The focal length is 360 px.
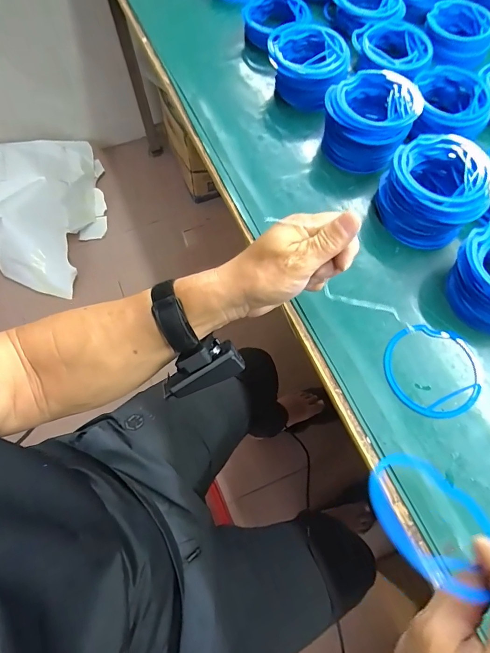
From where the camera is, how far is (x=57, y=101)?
131.2 centimetres

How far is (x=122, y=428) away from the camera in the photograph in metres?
0.518

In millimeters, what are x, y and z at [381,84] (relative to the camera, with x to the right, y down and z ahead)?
(169, -299, 447)

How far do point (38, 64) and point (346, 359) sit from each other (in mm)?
1422

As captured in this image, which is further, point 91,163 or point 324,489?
point 91,163

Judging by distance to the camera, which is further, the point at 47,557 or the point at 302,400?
the point at 302,400

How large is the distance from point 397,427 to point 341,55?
0.463m

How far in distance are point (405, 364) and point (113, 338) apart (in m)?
0.280

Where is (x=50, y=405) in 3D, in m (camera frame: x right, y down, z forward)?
(-0.174, 0.070, 0.324)

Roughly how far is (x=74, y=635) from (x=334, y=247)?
1.182 ft

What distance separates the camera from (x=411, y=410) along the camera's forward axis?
13.73 inches

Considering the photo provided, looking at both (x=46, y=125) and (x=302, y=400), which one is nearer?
(x=302, y=400)

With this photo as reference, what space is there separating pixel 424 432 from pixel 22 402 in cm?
36.3

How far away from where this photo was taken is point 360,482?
38.90 inches

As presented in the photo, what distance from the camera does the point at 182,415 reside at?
0.534m

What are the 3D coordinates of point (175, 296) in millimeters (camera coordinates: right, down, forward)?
(-59, -26, 310)

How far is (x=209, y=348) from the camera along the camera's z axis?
32.9 centimetres

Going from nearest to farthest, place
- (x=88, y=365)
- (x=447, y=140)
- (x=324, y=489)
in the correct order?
(x=88, y=365) < (x=447, y=140) < (x=324, y=489)

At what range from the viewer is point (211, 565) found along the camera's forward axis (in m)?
0.479

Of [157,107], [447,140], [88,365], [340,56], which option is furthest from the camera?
[157,107]

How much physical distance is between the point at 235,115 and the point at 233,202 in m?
0.157

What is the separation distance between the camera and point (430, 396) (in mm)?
352

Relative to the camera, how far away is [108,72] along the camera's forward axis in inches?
49.02
